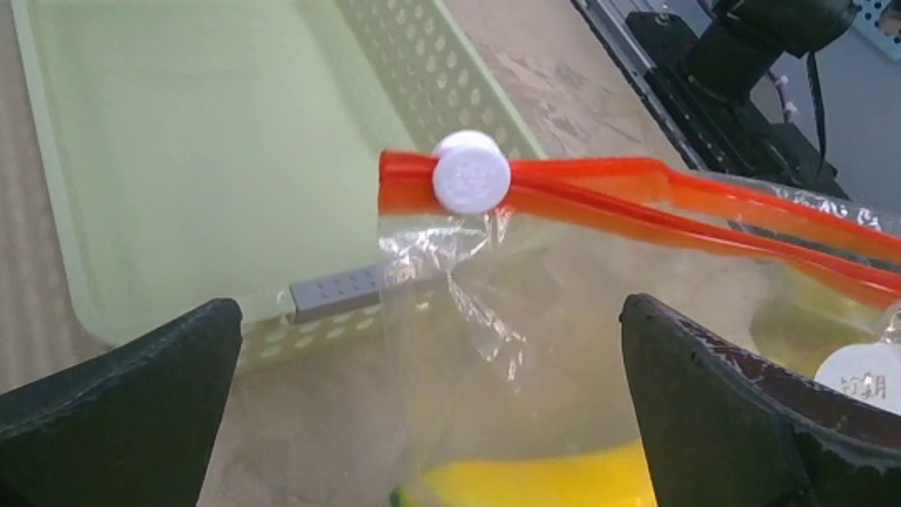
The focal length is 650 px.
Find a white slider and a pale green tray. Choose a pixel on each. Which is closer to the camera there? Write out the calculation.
White slider: pixel (486, 175), depth: about 16.8 cm
Pale green tray: pixel (225, 80), depth: about 39.2 cm
Depths: 16.8 < 39.2
Answer: white slider
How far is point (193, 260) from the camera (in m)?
0.31
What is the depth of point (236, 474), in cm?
25.9
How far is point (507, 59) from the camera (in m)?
0.52
